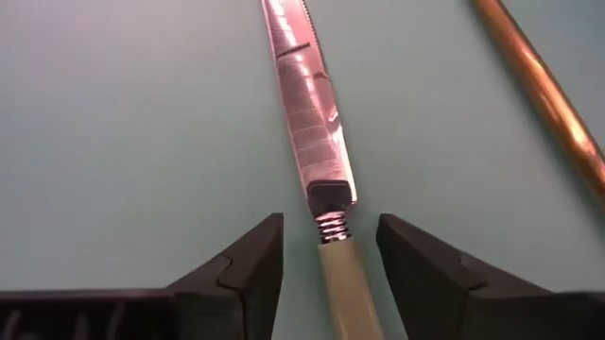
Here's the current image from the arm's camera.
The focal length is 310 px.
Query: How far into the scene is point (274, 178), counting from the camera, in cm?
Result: Looks like 11.1 cm.
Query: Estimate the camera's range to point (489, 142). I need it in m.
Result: 0.099 m or so.
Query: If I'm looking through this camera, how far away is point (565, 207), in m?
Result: About 0.095 m.
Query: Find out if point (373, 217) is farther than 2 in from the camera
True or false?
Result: True
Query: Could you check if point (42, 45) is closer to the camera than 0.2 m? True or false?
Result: True
